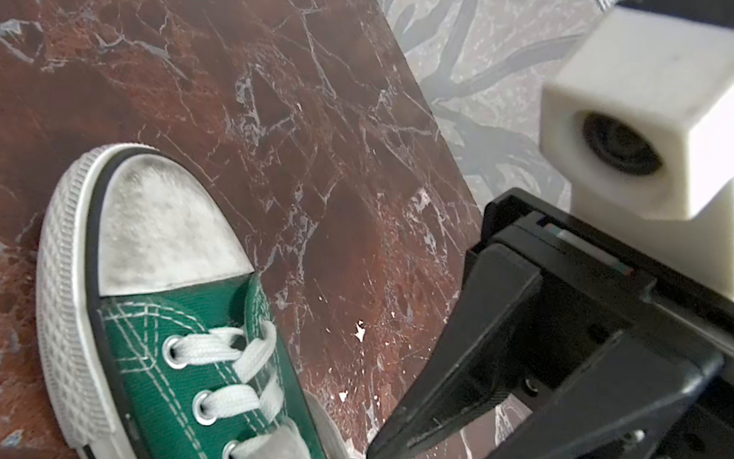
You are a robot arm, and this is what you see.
Would you say the spot at pixel <315, 257> sits under 10 centimeters away from the camera?
no

Would you say the spot at pixel <622, 420> sits under 6 centimeters away from the camera?
no

Would you say the spot at pixel <133, 367> sits under 6 centimeters away from the camera?
no

Would you say the spot at pixel <271, 217> sits under 66 centimeters away from the camera?
yes

